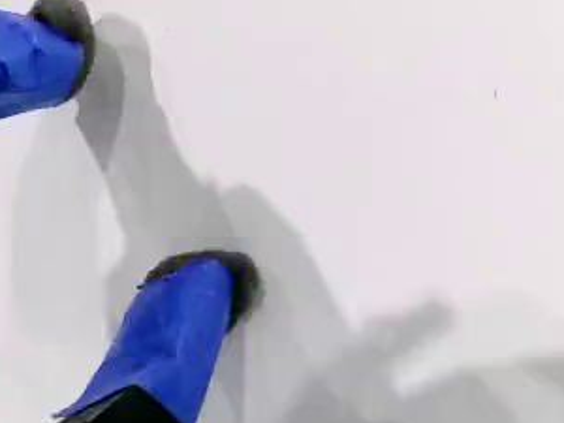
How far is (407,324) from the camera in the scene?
0.132 m

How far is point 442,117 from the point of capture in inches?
4.73

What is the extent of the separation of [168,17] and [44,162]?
0.135ft

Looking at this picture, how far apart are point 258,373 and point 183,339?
3.9 centimetres

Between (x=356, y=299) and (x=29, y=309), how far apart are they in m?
0.073

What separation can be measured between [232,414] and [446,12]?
0.082m

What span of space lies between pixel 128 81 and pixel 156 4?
1.5 centimetres

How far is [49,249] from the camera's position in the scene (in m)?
0.166

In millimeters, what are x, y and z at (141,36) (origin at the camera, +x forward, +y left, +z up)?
(142, 24, 29)

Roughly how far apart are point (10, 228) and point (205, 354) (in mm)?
71

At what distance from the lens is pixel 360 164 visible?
0.128 meters

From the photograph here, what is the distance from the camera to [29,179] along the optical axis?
0.164 metres

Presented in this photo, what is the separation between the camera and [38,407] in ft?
0.583

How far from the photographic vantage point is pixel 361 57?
124 mm

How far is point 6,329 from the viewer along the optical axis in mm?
178

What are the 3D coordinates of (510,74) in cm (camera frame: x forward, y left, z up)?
(11.4, -3.1, 1.9)

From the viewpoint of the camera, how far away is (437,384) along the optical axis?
133 millimetres

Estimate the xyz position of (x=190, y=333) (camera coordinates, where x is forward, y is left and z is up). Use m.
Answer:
(0.116, 0.012, -0.017)
